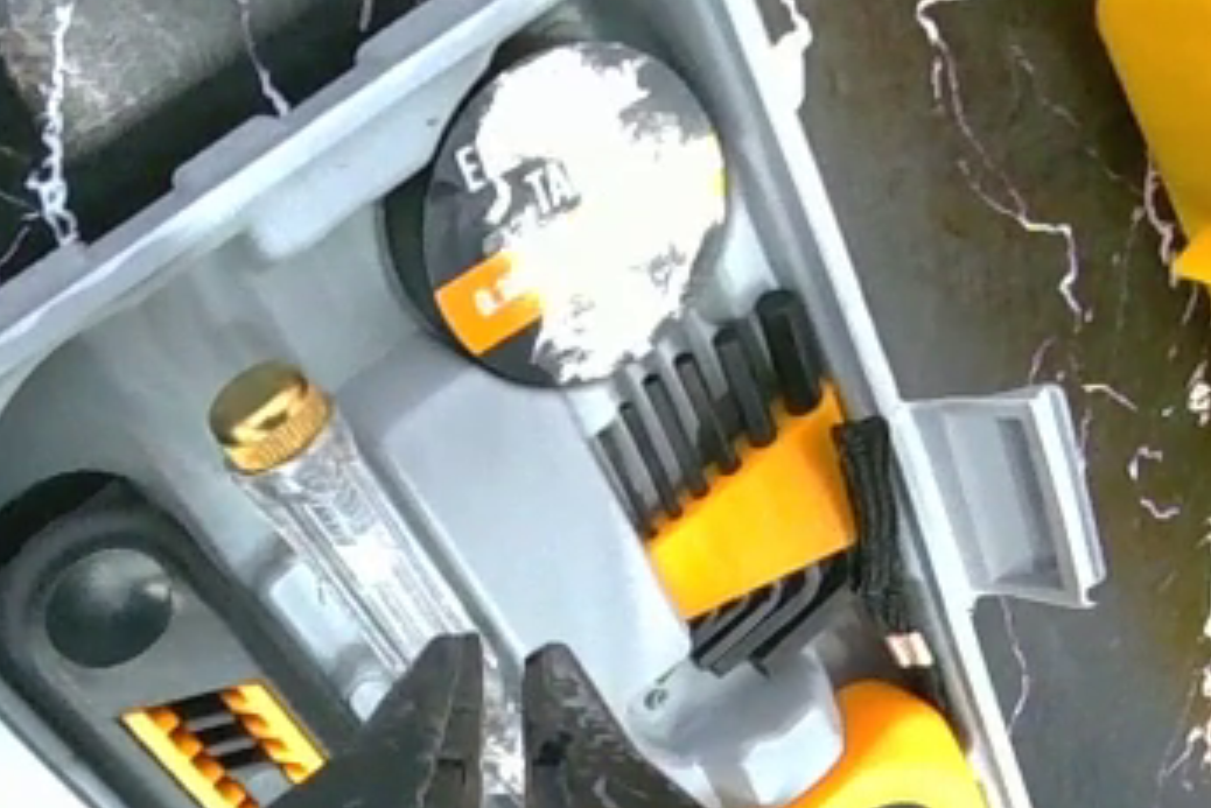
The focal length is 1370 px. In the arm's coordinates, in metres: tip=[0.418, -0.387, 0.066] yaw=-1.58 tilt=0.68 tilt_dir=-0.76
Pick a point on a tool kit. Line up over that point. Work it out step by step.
Tool kit: pixel (491, 344)
Where the gripper would land: (387, 561)
Gap right in the image ≈ 0.015 m
Gap up in the image ≈ 0.026 m
Image right, in the arm's axes = (cos(yaw), sin(yaw)) = (cos(-1.58), sin(-1.58)) = (-0.009, -1.000)
Image up, in the arm's axes = (-sin(yaw), cos(yaw)) = (1.000, -0.009)
Move = gap right · image right + gap up · image up = 0.015 · (-0.009, -1.000) + 0.026 · (1.000, -0.009) = (0.026, -0.015) m
Goal = tip + move = (0.418, -0.387) + (0.026, -0.015) = (0.444, -0.402) m
Length of the move = √(0.026² + (-0.015)²) = 0.030 m
Lined up before the move (within 0.02 m)? 0.030 ≥ 0.02, so no
